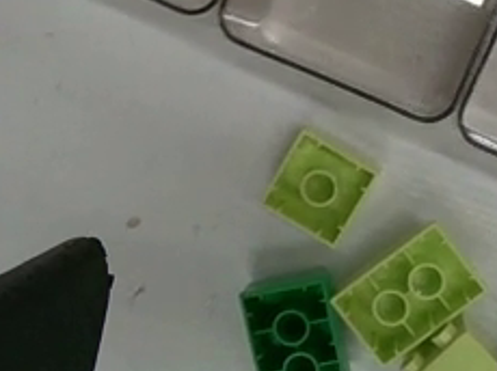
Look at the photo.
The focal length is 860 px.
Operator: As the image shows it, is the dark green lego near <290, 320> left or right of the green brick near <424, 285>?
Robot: left
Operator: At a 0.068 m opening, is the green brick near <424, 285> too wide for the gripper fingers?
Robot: no
